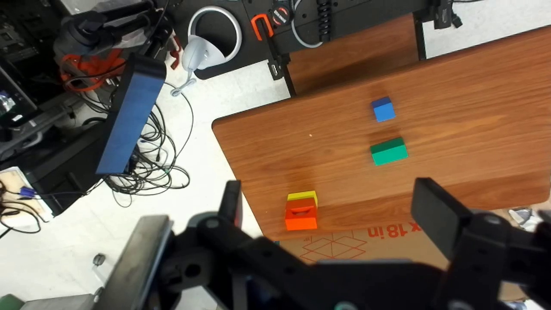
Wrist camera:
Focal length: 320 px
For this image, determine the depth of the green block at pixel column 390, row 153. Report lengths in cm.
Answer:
The z-distance from the camera to the green block at pixel column 390, row 153 is 59.0 cm.
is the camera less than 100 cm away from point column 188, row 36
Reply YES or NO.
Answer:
YES
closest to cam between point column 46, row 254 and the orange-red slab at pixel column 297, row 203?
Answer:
From the camera's viewpoint, the closer of point column 46, row 254 and the orange-red slab at pixel column 297, row 203 is the orange-red slab at pixel column 297, row 203.
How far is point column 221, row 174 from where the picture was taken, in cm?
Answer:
The range from the camera to point column 221, row 174 is 171.7 cm.
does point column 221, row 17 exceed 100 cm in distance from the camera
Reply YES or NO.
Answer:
NO
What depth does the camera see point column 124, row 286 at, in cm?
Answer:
The camera is separated from point column 124, row 286 by 8.3 cm.
